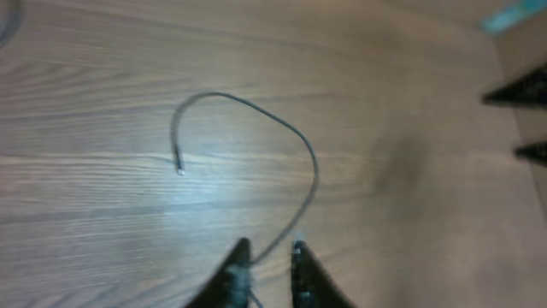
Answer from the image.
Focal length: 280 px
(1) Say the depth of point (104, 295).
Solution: It's roughly 0.326 m from the lens.
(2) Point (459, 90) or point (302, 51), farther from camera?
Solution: Point (459, 90) is deeper.
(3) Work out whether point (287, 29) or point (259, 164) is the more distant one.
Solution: That's point (287, 29).
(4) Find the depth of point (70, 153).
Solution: Its depth is about 0.345 m.
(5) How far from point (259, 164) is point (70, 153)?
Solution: About 0.251 m.
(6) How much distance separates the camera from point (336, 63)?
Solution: 0.551 m, roughly.
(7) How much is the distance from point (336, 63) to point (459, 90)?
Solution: Straight line: 0.371 m.
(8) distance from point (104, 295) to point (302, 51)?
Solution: Somewhere around 0.485 m.
